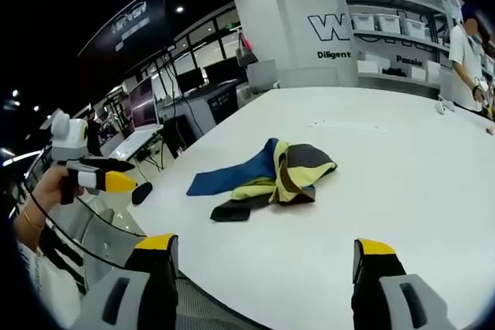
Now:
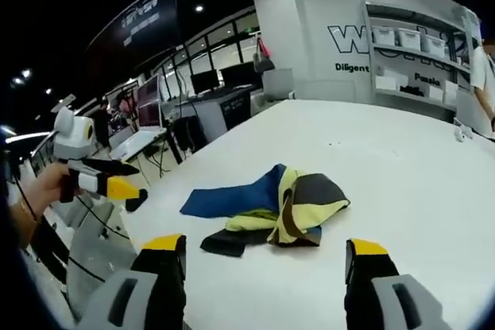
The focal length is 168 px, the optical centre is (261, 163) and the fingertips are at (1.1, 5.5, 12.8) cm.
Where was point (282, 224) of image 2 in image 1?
[281, 184]
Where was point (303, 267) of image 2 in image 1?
[303, 222]
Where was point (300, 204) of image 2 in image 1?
[294, 167]
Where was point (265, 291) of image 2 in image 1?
[273, 246]
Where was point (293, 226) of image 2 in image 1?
[291, 183]
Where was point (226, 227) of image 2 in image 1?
[232, 197]
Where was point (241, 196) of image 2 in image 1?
[241, 171]
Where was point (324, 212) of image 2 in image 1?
[315, 173]
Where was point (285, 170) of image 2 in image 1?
[277, 142]
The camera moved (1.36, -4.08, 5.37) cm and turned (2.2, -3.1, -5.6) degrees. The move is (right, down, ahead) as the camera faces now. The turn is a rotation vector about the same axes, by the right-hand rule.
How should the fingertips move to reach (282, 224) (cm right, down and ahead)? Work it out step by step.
Same point in image 1: (281, 184)
Lens distortion: too large to triangulate
Depth ≈ 23.7 cm
Right of the camera ≈ 3.1 cm
Down from the camera ≈ 9.1 cm
Offset = (right, down, depth) - fingertips = (3.1, 9.1, 23.7) - (1.1, 5.5, 12.8) = (2.0, 3.6, 10.9) cm
Would the fingertips close on that exact spot? no
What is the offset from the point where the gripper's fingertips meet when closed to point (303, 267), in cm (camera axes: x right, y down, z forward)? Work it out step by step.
Same point in image 1: (303, 222)
Lens distortion: too large to triangulate
Depth ≈ 22.3 cm
Right of the camera ≈ 6.7 cm
Down from the camera ≈ 16.5 cm
Offset = (right, down, depth) - fingertips = (6.7, 16.5, 22.3) - (1.1, 5.5, 12.8) = (5.6, 11.0, 9.5) cm
Would the fingertips close on that exact spot? no
